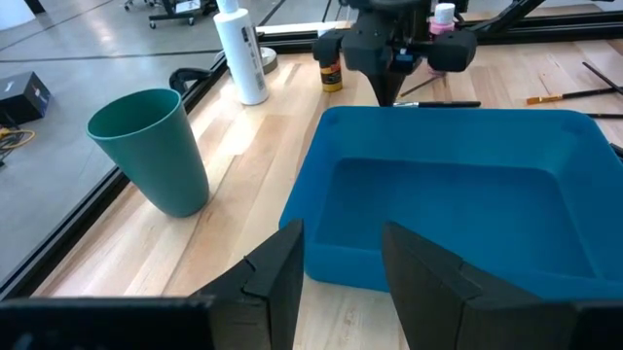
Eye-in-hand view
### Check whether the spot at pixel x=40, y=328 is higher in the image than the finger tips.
No

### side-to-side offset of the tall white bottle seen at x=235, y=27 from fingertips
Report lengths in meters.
0.121 m left

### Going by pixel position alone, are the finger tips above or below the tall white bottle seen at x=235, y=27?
Below

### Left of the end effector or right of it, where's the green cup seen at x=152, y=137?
Left

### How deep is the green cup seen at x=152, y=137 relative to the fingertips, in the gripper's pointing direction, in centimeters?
17.7 cm

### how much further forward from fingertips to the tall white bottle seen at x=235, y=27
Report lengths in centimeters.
38.0 cm

